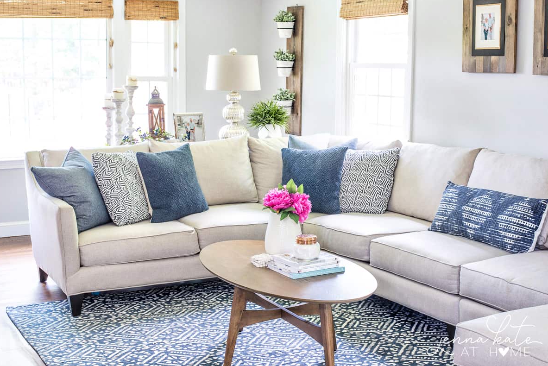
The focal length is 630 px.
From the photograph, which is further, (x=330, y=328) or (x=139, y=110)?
(x=139, y=110)

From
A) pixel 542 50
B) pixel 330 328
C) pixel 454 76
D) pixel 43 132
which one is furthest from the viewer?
pixel 43 132

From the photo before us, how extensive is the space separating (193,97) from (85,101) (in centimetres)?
110

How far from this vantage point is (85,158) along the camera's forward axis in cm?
411

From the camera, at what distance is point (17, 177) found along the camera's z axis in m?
5.50

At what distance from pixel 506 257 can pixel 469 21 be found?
184 centimetres

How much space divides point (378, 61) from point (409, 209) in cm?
157

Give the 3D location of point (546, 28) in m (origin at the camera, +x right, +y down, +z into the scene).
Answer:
(1.63, -0.93, 3.77)

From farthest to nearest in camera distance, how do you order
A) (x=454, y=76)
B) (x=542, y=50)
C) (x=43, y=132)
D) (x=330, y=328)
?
(x=43, y=132) → (x=454, y=76) → (x=542, y=50) → (x=330, y=328)

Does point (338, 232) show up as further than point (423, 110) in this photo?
No

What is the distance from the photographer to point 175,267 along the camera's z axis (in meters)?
3.88

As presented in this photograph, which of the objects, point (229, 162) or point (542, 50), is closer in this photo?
point (542, 50)

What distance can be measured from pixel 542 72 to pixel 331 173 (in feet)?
4.77

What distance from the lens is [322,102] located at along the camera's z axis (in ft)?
19.0

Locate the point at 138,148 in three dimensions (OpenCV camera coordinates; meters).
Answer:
(-0.94, -0.24, 4.39)

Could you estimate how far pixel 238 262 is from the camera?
3.17 metres

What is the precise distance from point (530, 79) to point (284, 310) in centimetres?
218

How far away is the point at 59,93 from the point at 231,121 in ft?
5.39

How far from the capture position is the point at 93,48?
5.88m

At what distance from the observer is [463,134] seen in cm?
444

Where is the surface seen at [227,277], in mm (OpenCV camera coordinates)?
(-219, 443, 2949)

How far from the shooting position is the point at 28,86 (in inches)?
222

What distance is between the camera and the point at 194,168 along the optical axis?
4.31m
